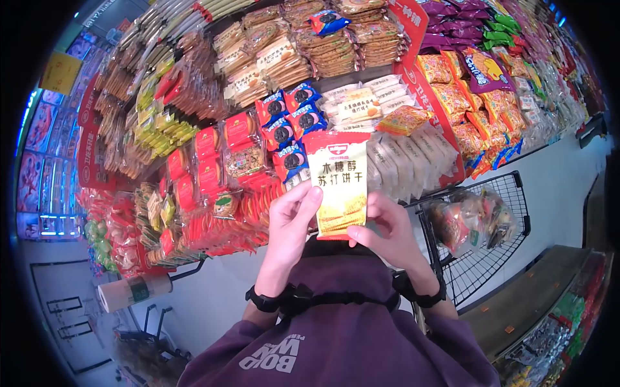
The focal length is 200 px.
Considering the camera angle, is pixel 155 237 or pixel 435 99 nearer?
pixel 435 99

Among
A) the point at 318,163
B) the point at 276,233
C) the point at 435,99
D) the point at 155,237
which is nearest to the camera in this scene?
the point at 318,163

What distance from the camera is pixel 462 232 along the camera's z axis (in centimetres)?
61.0

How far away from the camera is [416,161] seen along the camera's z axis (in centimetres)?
30.0

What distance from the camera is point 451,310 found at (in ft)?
0.85

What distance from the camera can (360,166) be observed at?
19.9cm

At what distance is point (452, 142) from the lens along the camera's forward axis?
285 mm

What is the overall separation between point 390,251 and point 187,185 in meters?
0.42

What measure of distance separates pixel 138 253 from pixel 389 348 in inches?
26.11

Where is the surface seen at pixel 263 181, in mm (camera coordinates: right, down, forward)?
(-110, -36, 392)

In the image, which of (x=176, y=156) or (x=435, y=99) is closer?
(x=435, y=99)

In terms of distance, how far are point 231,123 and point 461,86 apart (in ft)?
1.60

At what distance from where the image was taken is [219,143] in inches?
14.83

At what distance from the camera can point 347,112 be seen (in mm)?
356

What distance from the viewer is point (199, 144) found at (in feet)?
1.23

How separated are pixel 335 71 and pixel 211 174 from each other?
32.7 centimetres

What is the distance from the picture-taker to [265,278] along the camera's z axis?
258 millimetres

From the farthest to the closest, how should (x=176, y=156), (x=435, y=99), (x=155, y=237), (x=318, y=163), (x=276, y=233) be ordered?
(x=155, y=237) → (x=176, y=156) → (x=435, y=99) → (x=276, y=233) → (x=318, y=163)

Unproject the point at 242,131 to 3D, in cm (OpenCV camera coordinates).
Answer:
(-15.1, -13.5, 36.1)

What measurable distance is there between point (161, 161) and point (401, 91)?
2.000 feet

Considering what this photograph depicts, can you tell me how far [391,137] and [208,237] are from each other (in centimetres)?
42.3

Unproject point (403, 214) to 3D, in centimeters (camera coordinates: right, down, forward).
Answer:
(10.8, 1.9, 23.5)
